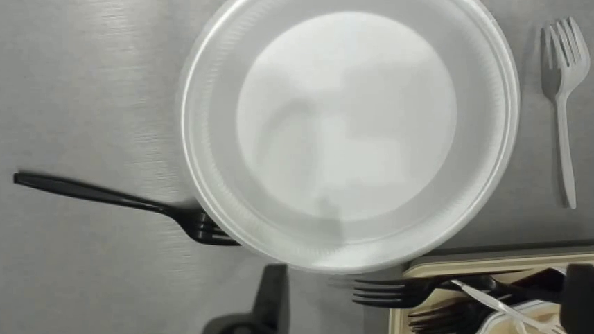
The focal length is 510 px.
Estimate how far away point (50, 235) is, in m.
0.391
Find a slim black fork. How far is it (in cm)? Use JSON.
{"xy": [195, 220], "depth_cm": 39.2}
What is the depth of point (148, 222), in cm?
39.1
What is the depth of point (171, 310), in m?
0.438
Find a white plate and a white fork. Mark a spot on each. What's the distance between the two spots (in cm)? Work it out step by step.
White plate: pixel (348, 99), depth ≈ 34.7 cm
White fork: pixel (564, 47), depth ≈ 34.1 cm
Difference in the image plane ≈ 14.8 cm
Depth difference = 34.7 - 34.1 = 0.6 cm
Straight-line distance = √(difference in the image plane² + depth difference²) = √(14.8² + 0.6²) = 14.8 cm
